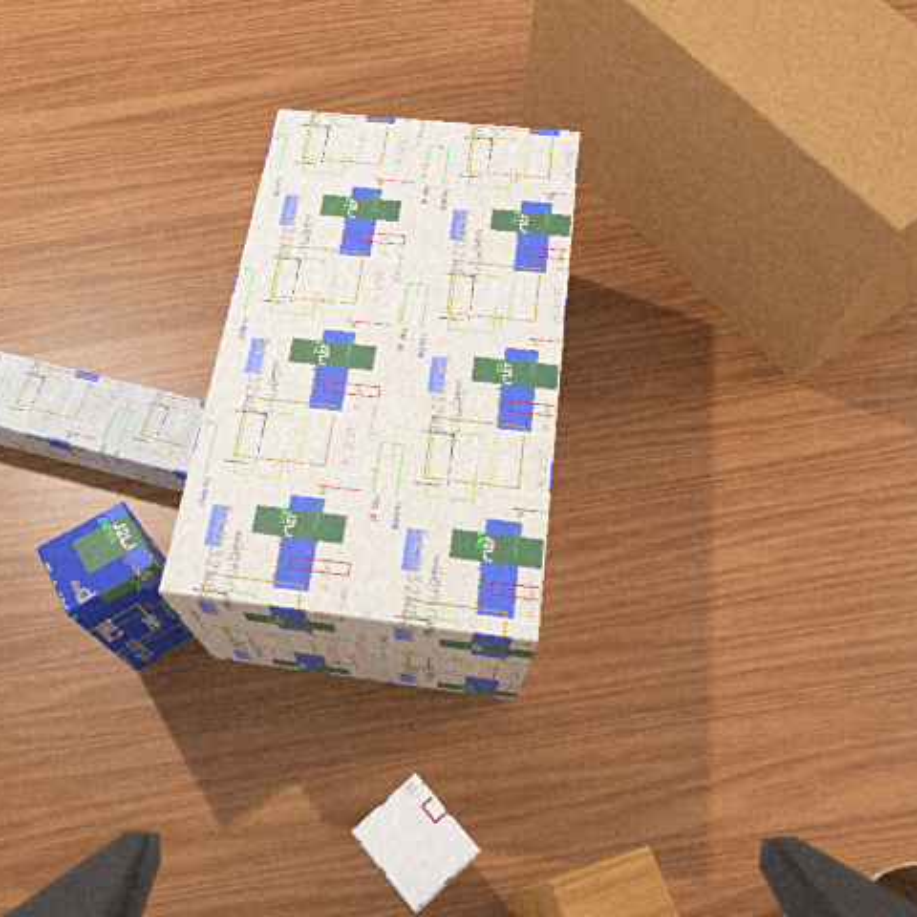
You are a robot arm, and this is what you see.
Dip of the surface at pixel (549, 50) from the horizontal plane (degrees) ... 90°
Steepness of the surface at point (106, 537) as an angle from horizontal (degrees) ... 0°
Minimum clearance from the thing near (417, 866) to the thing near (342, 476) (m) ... 0.05 m
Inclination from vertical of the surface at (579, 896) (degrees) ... 90°
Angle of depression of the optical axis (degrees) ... 65°
